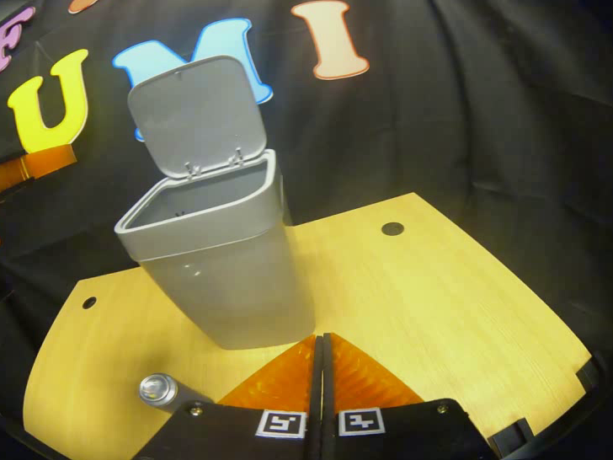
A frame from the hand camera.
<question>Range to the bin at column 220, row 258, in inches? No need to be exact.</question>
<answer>11 in</answer>
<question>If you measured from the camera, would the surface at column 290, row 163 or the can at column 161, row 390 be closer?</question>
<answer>The can at column 161, row 390</answer>
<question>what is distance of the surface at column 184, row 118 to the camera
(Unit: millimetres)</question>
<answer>335 mm</answer>
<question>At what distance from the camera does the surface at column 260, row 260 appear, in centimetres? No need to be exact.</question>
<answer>30 cm</answer>
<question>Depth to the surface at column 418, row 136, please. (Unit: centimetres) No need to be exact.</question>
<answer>68 cm</answer>
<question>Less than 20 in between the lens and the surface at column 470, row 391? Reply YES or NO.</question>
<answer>YES</answer>
